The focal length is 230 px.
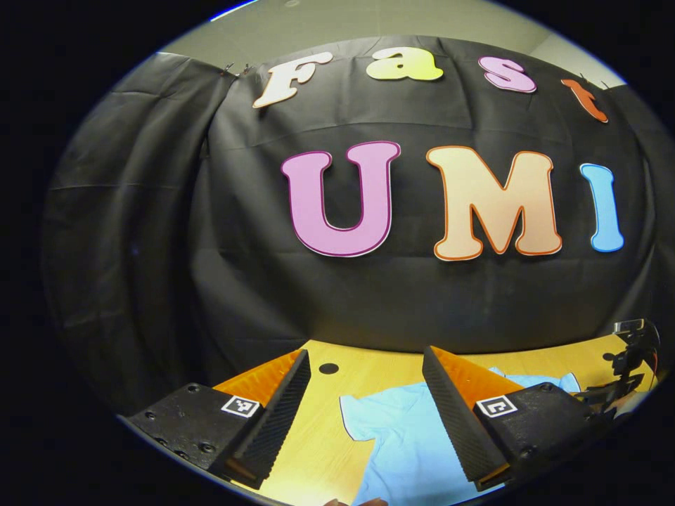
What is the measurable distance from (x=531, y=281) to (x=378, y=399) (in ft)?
1.534

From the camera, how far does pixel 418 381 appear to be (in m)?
0.409

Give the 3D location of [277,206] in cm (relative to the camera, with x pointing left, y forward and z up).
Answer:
(16.6, 58.8, 14.1)

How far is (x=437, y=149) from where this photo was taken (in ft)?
1.402

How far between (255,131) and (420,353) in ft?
3.050

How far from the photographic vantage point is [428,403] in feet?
1.051

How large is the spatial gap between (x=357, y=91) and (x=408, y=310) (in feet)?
2.333

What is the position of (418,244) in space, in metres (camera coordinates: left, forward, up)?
(-0.177, 0.469, 0.021)

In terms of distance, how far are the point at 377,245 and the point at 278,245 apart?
26.8cm

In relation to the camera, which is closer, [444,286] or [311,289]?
[444,286]

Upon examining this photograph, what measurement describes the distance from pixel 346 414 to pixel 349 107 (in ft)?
2.740

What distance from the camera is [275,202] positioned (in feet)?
1.928

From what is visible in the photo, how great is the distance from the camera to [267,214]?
601 millimetres

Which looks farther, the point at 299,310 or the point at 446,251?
the point at 299,310

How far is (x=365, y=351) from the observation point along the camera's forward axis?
56.7 centimetres

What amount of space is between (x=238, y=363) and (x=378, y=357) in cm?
52.3

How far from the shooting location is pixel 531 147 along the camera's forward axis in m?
0.338

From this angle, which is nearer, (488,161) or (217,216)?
(488,161)

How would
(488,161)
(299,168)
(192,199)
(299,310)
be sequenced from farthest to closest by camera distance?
(192,199)
(299,310)
(299,168)
(488,161)

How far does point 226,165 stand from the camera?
2.124ft

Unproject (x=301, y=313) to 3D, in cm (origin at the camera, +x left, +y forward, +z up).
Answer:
(10.8, 62.1, -19.7)

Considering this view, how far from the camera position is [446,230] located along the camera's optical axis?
442mm

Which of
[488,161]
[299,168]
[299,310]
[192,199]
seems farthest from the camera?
[192,199]
